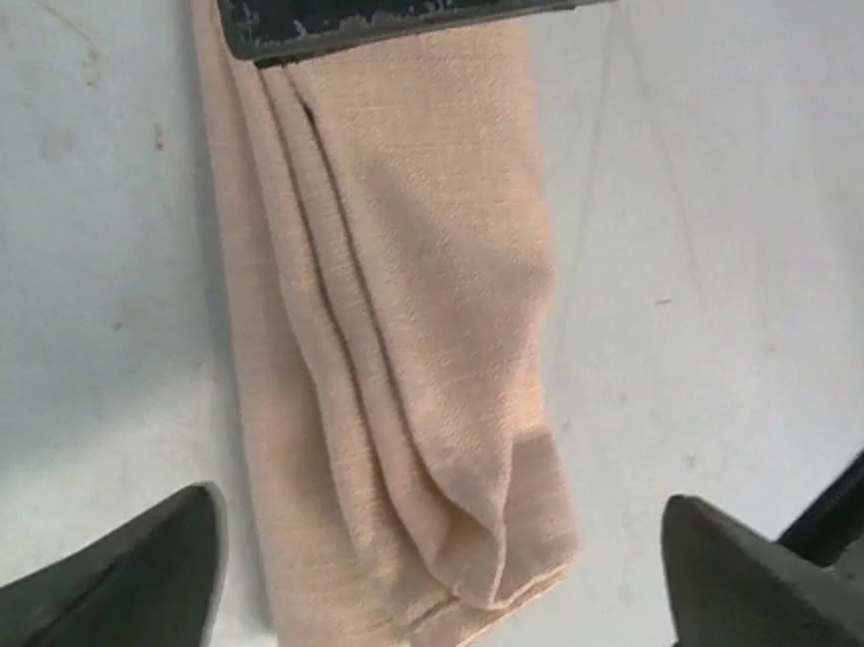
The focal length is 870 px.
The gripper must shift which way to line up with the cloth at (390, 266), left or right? left
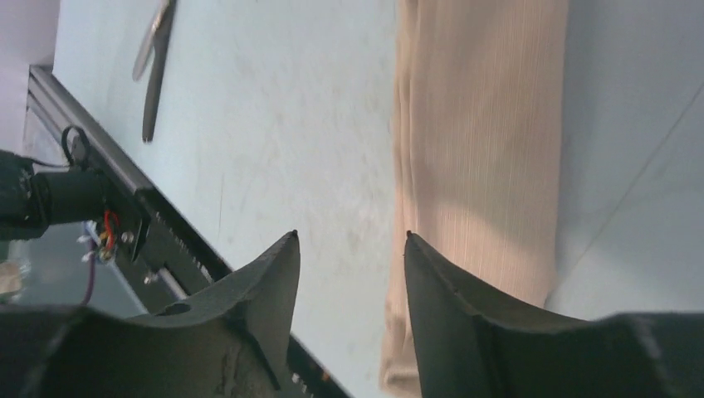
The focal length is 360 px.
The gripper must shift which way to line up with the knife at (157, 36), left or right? left
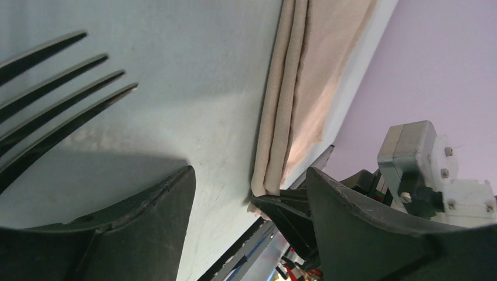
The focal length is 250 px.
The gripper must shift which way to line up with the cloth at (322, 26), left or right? right
